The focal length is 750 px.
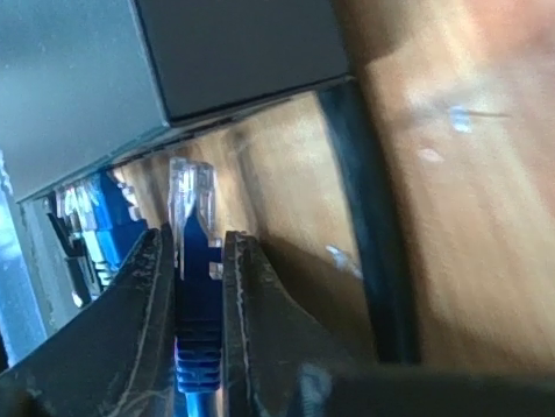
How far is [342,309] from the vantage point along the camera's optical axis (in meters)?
0.125

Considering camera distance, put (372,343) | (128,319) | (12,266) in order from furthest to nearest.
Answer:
(12,266) → (372,343) → (128,319)

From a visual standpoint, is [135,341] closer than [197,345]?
Yes

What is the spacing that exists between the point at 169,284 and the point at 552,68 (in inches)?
2.45

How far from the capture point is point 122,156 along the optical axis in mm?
111

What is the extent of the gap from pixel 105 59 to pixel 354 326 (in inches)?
2.28

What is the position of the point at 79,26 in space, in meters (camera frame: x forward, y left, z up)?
(0.101, 0.028, 0.025)

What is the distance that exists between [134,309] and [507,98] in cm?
5.4

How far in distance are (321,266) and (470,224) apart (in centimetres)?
3.9

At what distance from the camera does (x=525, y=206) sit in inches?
3.28

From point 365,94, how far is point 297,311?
3.0 centimetres

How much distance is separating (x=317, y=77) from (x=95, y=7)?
1.16 inches

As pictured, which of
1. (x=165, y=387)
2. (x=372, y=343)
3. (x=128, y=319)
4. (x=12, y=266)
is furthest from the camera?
(x=12, y=266)

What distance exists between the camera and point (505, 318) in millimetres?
91

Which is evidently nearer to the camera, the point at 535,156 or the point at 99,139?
the point at 535,156

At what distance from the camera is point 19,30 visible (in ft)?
0.457

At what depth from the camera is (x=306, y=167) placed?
12.2 centimetres

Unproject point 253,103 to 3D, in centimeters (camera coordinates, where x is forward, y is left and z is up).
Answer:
(8.7, 0.3, 1.2)

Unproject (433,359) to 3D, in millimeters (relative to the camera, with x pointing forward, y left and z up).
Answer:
(107, -21, -20)

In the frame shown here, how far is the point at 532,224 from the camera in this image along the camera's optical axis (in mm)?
83

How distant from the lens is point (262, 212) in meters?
0.142

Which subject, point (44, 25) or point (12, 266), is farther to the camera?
point (12, 266)

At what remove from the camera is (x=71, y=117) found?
0.120 metres
